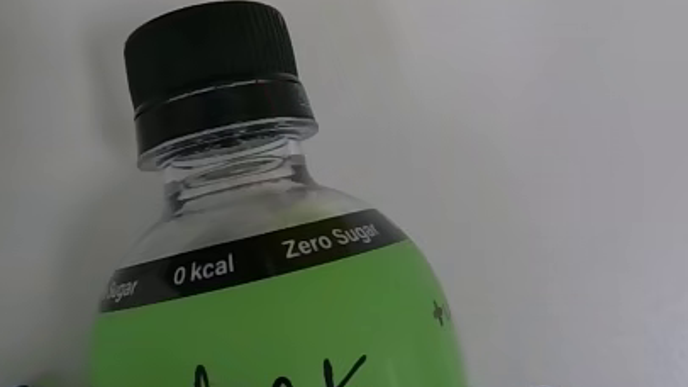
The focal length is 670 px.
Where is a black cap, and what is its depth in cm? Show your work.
Pixel: (180, 73)
Opposite edges: (128, 85), (294, 61)
Apparent span = sqrt((294 - 128)**2 + (85 - 61)**2) = 168 px
True span ~ 2.9 cm
Depth = focal length * true span / apparent span = 670 * 2.9 / 168 = 11.6 cm
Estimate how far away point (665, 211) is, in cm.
18.1
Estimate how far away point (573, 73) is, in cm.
17.8
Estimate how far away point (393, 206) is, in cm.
16.0
